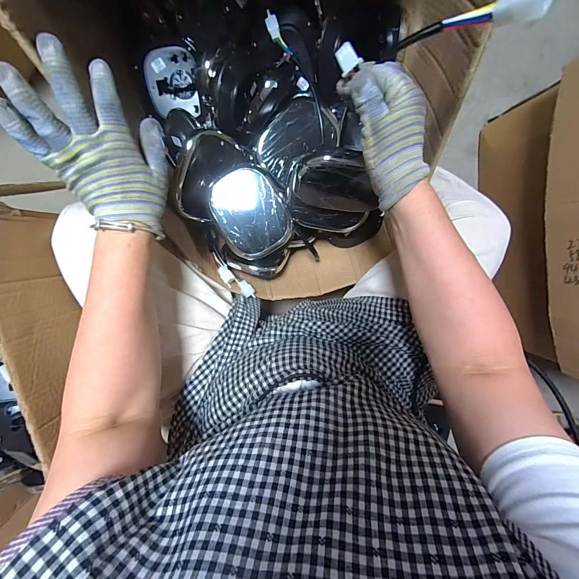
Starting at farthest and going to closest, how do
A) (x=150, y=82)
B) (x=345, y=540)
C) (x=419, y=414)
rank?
(x=150, y=82)
(x=419, y=414)
(x=345, y=540)

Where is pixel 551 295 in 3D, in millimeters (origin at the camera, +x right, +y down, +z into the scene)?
(525, 13, 579)

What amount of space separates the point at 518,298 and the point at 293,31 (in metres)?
0.73

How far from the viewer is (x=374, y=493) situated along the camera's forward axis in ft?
0.68

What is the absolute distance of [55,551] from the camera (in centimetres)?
17.0

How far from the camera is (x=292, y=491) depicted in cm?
21.2

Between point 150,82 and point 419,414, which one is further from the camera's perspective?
point 150,82

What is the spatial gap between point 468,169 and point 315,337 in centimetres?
78.0

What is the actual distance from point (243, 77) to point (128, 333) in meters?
0.46

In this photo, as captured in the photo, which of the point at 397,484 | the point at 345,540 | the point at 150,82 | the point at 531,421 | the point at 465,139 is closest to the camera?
the point at 345,540

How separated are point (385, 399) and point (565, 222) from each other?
526 millimetres

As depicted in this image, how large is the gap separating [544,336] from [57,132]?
87.4cm

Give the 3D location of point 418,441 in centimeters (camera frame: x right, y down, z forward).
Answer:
(10.9, 12.8, 24.3)

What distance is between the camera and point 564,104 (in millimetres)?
527

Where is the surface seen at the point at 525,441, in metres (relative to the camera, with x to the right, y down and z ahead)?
(0.181, 0.116, 0.221)

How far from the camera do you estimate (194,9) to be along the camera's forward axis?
487 mm

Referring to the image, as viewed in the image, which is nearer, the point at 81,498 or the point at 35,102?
the point at 81,498

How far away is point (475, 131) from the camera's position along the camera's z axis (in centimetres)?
83.0

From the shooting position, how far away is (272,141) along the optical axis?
477 mm

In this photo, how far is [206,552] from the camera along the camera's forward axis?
17.7cm

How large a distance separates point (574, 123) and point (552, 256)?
9.28 inches

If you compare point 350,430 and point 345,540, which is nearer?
point 345,540

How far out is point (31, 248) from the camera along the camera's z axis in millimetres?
345
